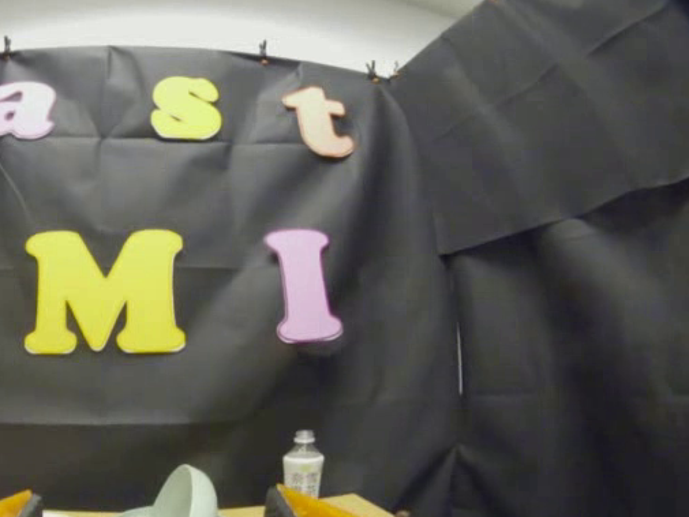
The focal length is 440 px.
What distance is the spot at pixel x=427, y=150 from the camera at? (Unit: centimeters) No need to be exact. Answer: 137 centimeters, roughly.
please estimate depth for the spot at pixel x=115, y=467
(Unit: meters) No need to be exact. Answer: About 0.70 meters from the camera.
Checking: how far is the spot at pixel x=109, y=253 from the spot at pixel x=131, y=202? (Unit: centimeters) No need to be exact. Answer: Roughly 16 centimeters.
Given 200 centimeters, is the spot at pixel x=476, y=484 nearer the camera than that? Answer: Yep.
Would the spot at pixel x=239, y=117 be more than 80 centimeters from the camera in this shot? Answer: Yep.
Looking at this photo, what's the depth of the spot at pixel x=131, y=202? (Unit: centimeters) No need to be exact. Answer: Maybe 94 centimeters.
